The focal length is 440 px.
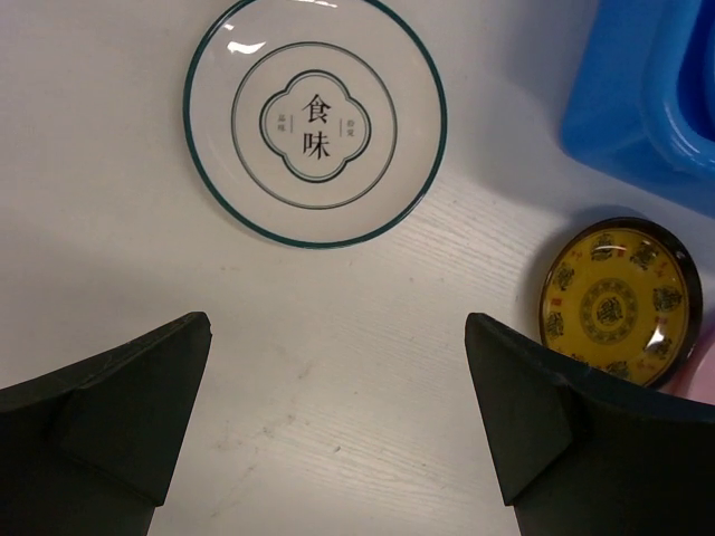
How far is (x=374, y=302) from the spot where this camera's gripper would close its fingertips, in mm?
178

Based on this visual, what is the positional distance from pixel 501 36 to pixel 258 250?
0.809ft

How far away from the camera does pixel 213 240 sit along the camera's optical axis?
0.304 metres

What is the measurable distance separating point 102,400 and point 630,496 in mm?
94

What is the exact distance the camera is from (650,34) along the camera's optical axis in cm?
24.0

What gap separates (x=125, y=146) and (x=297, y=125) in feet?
0.382

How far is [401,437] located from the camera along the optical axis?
33.7 centimetres

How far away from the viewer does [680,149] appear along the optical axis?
22.8 centimetres

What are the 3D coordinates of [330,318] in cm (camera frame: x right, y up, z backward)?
(-2.2, -3.3, -32.2)

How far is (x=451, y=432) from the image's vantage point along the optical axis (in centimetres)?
34.4

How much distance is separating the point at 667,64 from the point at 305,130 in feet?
0.705

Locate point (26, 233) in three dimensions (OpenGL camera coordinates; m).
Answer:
(-0.219, 0.026, -0.283)

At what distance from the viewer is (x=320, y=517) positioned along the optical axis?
1.080 feet

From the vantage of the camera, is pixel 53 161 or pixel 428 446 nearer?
pixel 53 161

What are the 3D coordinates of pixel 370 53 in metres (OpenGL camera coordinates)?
(0.007, 0.161, -0.316)

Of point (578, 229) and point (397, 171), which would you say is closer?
point (397, 171)

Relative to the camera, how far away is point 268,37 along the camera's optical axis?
30.3 cm

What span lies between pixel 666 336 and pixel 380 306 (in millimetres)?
249

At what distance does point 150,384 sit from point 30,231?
250mm

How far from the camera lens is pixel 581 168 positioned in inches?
13.84

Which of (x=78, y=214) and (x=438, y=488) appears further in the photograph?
(x=438, y=488)

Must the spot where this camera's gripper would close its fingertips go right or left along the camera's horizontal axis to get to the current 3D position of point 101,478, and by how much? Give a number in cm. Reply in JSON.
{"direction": "left", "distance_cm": 4.5}

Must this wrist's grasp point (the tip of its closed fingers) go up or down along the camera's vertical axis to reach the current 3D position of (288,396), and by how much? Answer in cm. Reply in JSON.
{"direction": "down", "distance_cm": 7.4}

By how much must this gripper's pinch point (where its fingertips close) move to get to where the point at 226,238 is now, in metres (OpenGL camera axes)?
(-0.088, 0.041, -0.156)

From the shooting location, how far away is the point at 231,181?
30.3 cm
